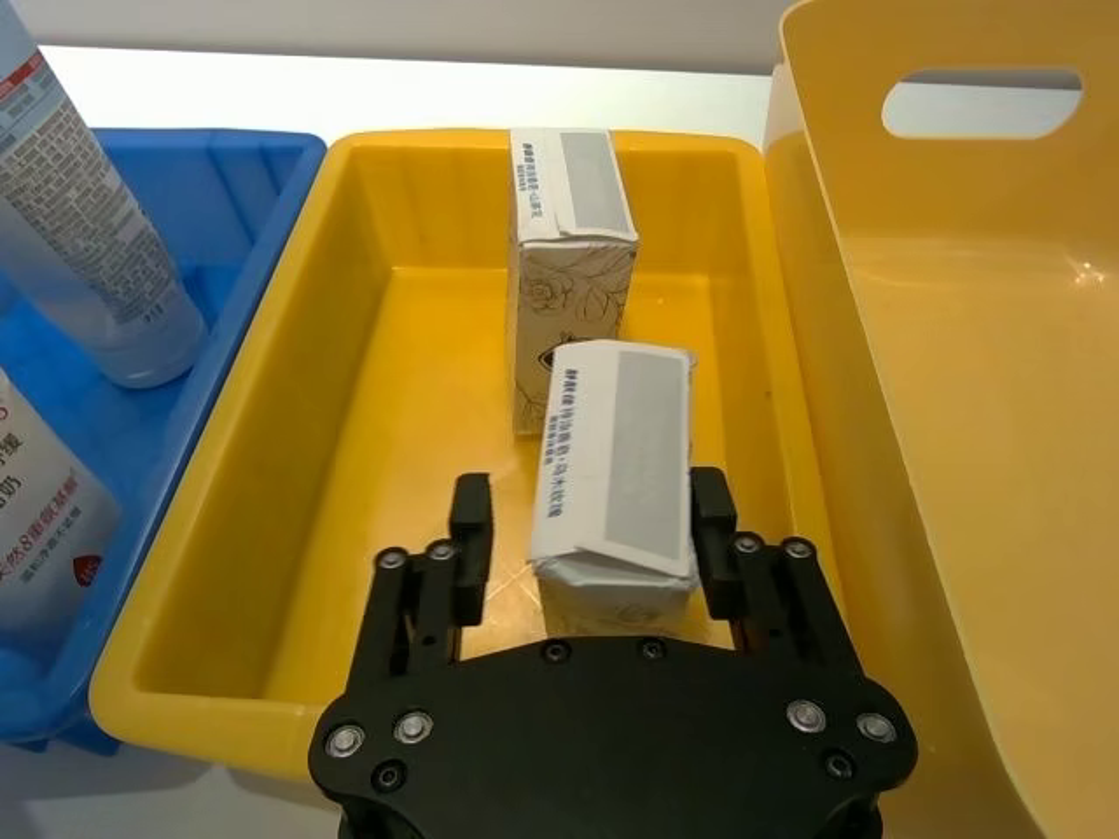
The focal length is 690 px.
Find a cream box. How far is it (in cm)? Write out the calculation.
Location: (611, 436)
Edges: (537, 487), (688, 487)
Size in the image = 688 - 537 = 151 px
True size ≈ 3.1 cm
Depth = focal length · true size / size in the image = 690 · 3.1 / 151 = 14.2 cm
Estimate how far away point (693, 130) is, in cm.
42.2
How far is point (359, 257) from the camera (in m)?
0.30
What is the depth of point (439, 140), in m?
0.29
